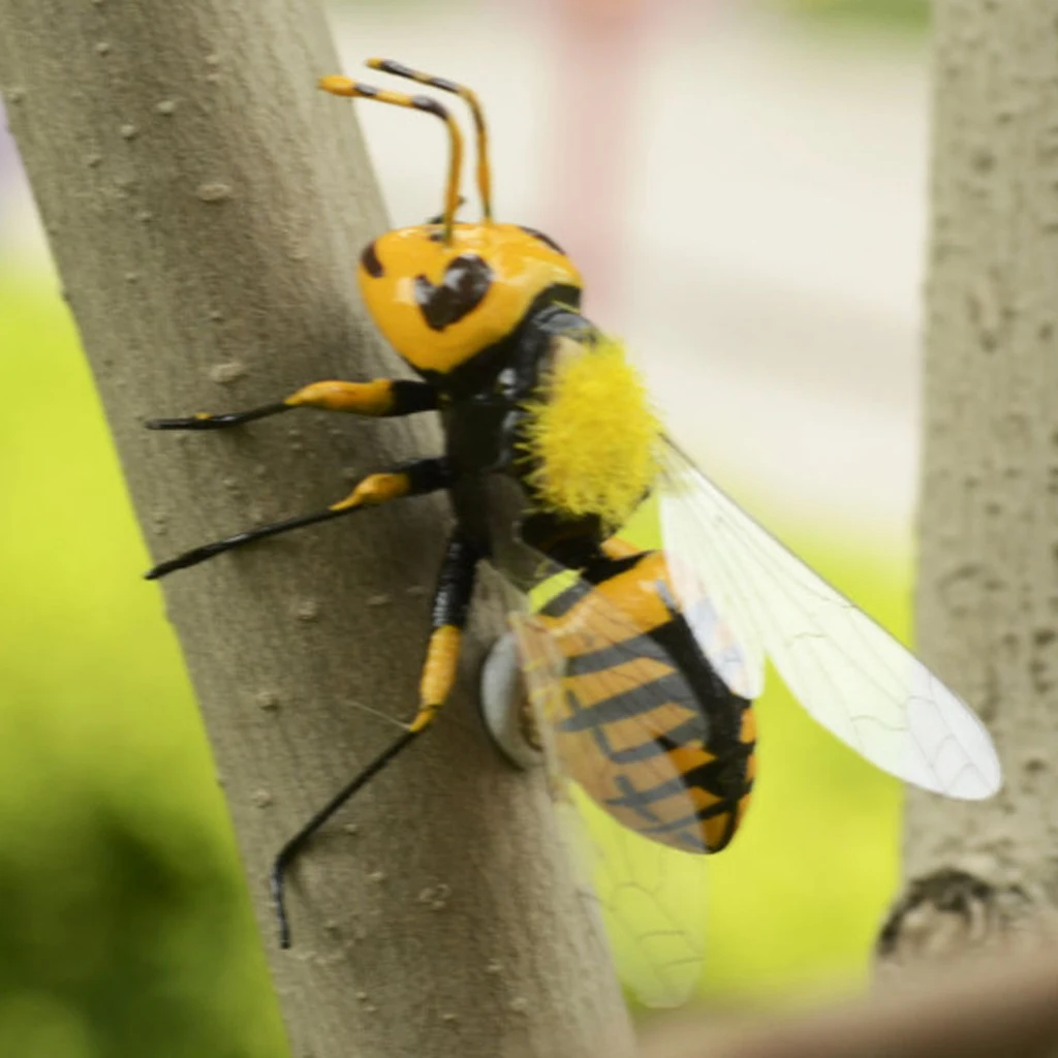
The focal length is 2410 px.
- the bee figurine maximum length: 10.5 centimetres
- the bee figurine measured width: 6.4 centimetres
